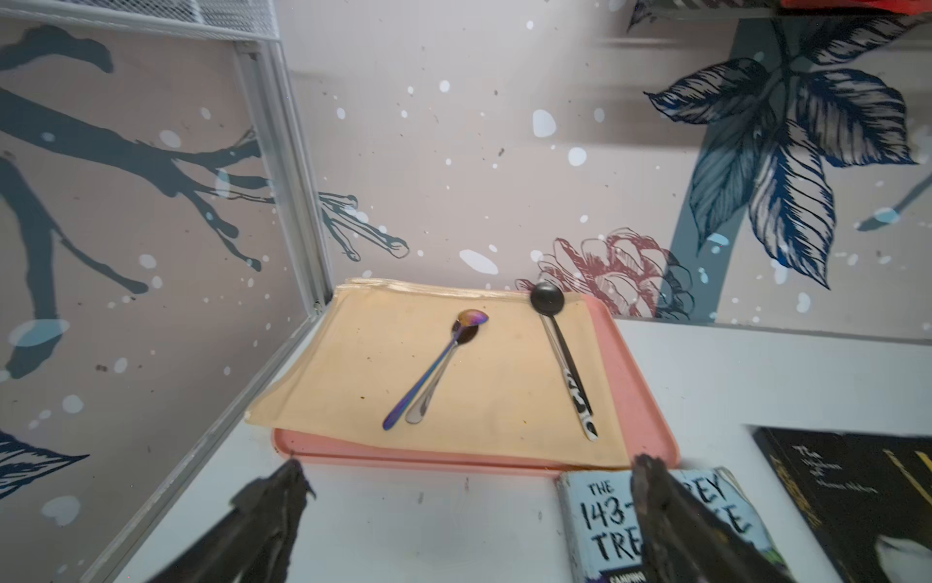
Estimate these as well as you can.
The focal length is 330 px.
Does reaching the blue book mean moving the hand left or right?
Right.

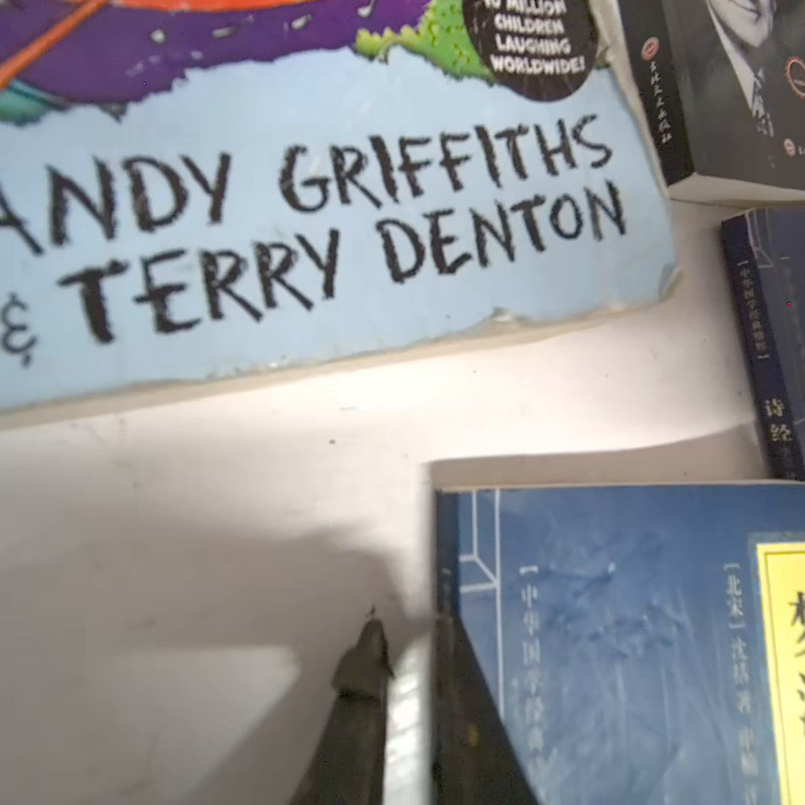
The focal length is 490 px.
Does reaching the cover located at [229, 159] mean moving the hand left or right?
Left.

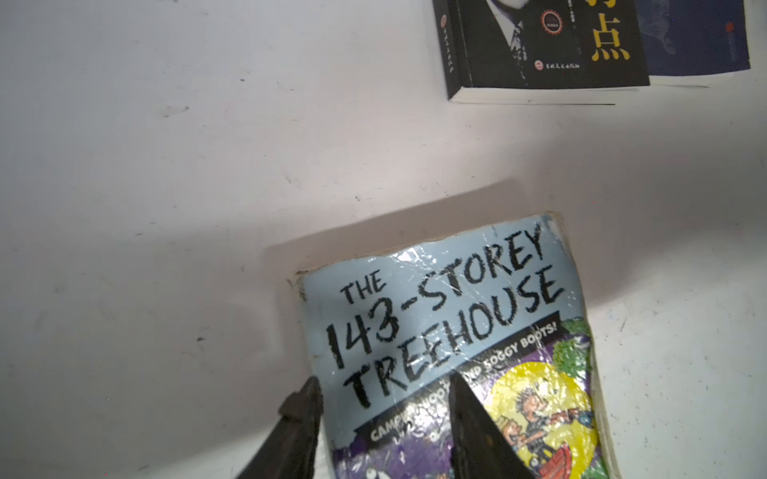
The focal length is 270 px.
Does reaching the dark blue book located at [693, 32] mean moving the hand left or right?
Right.

